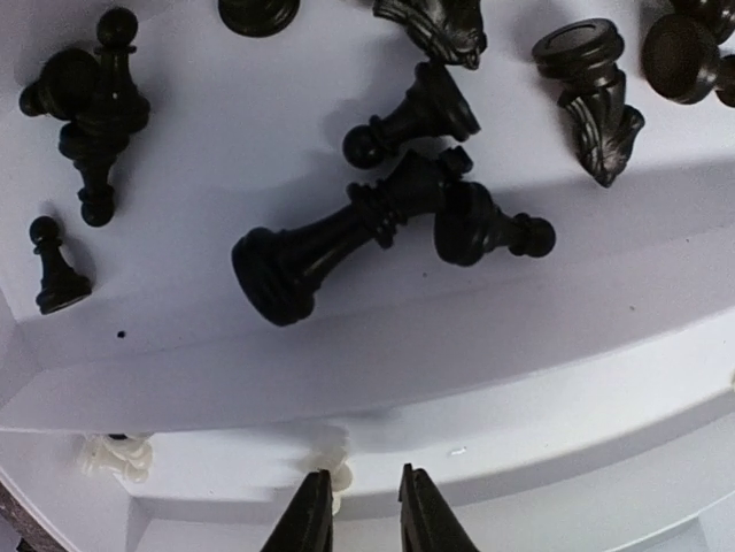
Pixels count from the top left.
1. Depth reading at the point at (445, 191) (cm)?
6.8 centimetres
2. Depth reading at the point at (157, 314) (cm)?
9.0 centimetres
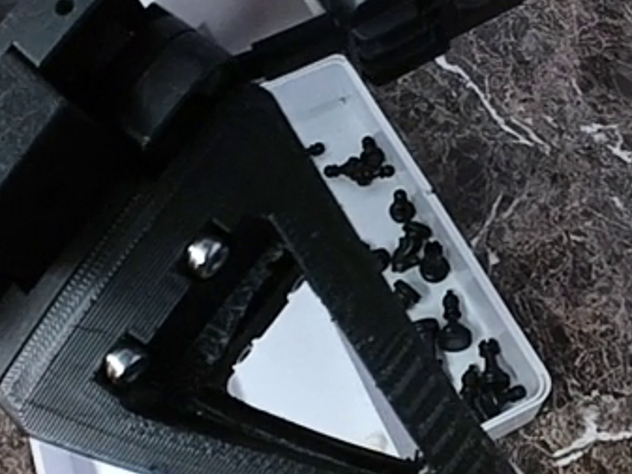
3. Depth reading at the point at (481, 235) (cm)?
39.0 centimetres
4. Depth reading at the point at (377, 364) (cm)?
9.6 centimetres
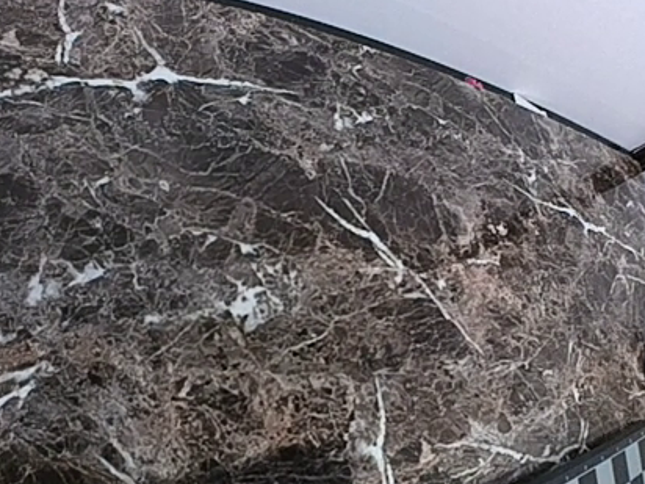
5. Depth reading at the point at (498, 473) (cm)?
35.4 centimetres
6. Depth reading at the point at (238, 268) (cm)?
30.7 centimetres
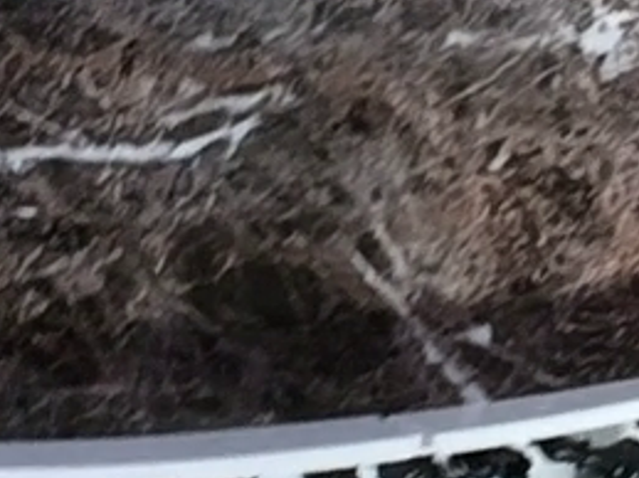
7. Depth reading at the point at (297, 72) (cm)?
24.9 centimetres
8. Depth reading at the point at (477, 415) (cm)?
23.0 centimetres
